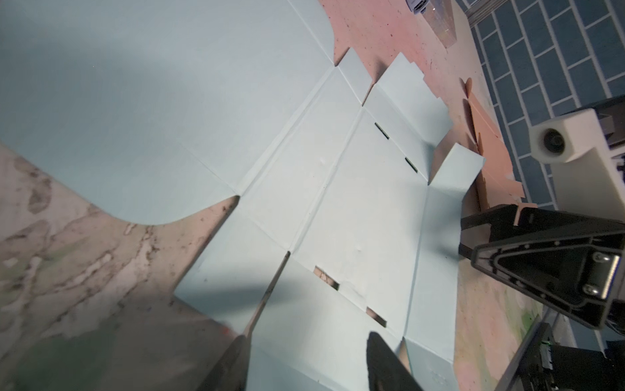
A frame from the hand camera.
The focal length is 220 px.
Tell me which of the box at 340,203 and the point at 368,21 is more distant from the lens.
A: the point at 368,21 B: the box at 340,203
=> A
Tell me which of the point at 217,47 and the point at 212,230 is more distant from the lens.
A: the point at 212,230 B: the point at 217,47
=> B
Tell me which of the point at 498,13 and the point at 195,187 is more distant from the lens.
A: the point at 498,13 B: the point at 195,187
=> A
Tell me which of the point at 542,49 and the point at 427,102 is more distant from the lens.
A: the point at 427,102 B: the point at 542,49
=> B
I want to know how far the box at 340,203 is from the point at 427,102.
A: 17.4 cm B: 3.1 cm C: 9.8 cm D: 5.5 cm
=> A
